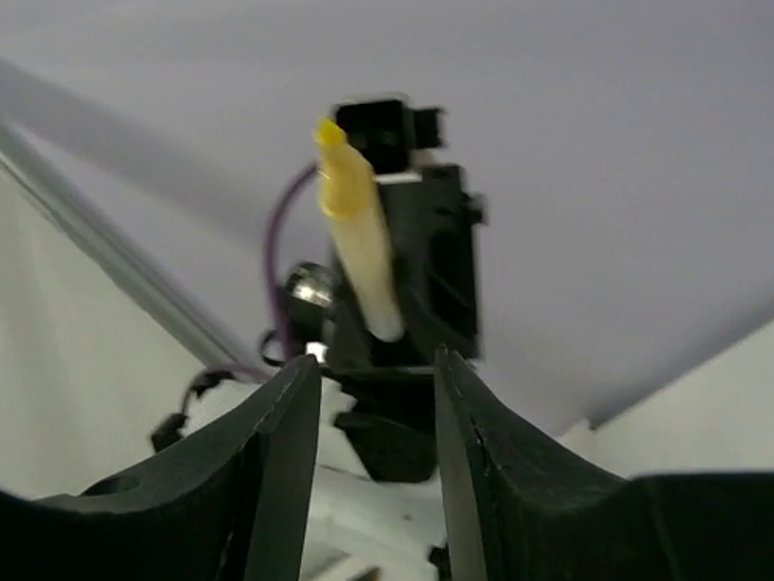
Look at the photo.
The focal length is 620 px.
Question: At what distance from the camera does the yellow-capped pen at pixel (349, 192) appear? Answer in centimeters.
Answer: 18.1 cm.

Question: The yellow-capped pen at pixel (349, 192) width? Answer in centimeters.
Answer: 1.8 cm.

